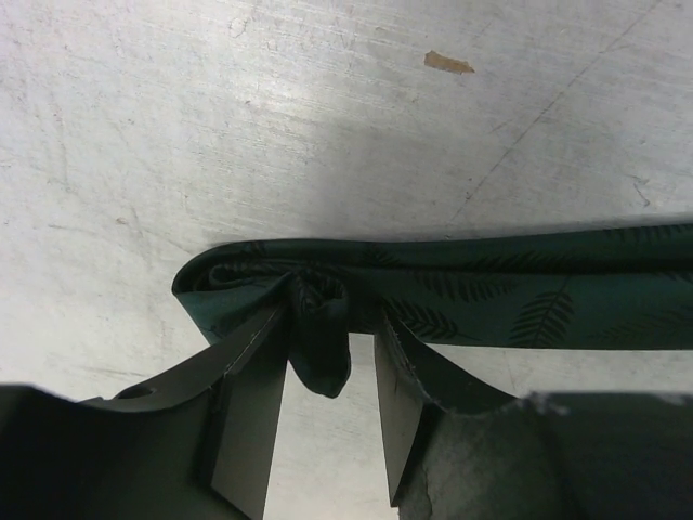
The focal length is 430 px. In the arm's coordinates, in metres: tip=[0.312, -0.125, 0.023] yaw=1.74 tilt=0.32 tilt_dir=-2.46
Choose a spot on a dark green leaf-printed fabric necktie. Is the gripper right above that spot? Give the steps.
Dark green leaf-printed fabric necktie: at (521, 303)
Where the gripper would land: (329, 313)
Gap right in the image ≈ 0.063 m
Gap up in the image ≈ 0.010 m
Image right, in the arm's axes = (cos(yaw), sin(yaw)) = (cos(1.74), sin(1.74)) = (-0.168, 0.986)
Image up, in the arm's axes = (-sin(yaw), cos(yaw)) = (-0.986, -0.168)
Move = gap right × image right + gap up × image up = 0.063 × (-0.168, 0.986) + 0.010 × (-0.986, -0.168) = (-0.020, 0.060) m
New position = tip + move = (0.312, -0.125) + (-0.020, 0.060) = (0.292, -0.065) m
Distance to move = √((-0.020)² + 0.060²) = 0.063 m
Lined up (within 0.02 m)? 0.063 ≥ 0.02, so no
